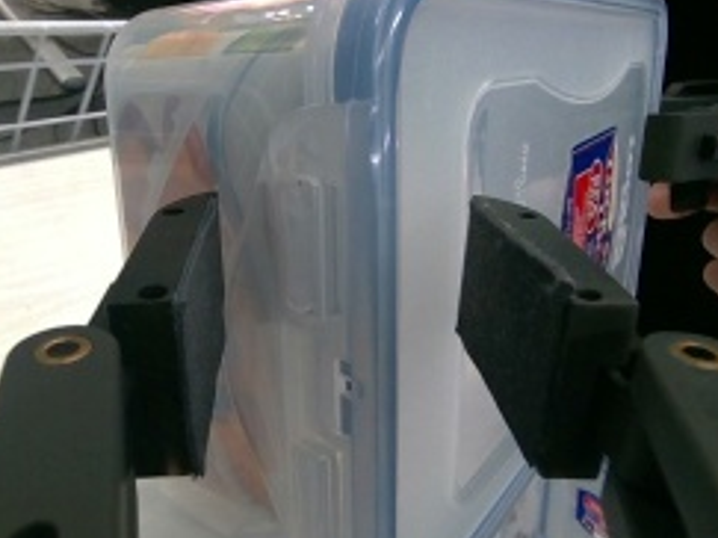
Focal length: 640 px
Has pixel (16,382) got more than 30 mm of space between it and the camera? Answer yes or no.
yes

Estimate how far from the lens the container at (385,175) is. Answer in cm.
Its depth is about 10.1 cm.

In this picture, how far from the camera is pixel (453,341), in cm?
15.5 cm or so.

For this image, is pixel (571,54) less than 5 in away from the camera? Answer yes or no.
no

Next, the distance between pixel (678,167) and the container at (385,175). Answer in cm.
Straight line: 16.3 cm.

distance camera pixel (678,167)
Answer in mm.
226 mm, roughly.

